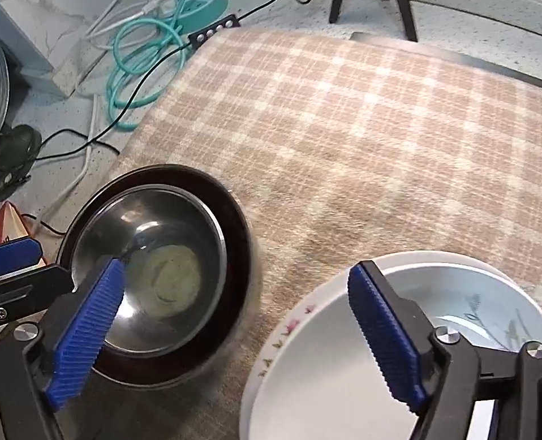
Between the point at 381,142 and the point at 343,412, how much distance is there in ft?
0.669

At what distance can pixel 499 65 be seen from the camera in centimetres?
30.7

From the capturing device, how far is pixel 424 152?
0.259 metres

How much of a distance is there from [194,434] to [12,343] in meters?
0.200

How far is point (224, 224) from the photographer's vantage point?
20.0 centimetres

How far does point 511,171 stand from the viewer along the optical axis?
23.4cm

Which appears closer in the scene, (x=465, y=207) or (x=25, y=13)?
(x=465, y=207)

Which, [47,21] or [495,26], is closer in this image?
[495,26]

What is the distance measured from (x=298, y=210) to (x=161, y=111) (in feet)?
0.602

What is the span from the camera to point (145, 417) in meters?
0.229

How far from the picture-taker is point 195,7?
421 mm

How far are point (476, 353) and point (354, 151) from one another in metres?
0.221

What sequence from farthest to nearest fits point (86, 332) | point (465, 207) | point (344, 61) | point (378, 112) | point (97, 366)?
1. point (344, 61)
2. point (378, 112)
3. point (465, 207)
4. point (97, 366)
5. point (86, 332)

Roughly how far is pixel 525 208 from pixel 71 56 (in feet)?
1.978

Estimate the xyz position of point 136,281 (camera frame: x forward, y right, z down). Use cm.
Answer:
(22.5, -9.1, 4.5)

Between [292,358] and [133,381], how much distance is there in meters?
0.089

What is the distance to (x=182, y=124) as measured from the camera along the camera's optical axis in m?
0.327

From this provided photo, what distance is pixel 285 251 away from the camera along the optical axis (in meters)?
0.253

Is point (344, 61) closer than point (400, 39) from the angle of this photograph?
Yes

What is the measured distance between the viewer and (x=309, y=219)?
25.8 centimetres

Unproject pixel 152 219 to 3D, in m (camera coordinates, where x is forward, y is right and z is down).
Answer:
(0.227, -0.080, 0.001)

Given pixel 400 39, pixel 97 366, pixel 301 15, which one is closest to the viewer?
pixel 97 366

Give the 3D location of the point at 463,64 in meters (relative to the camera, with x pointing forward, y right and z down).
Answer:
(0.289, 0.201, -0.147)
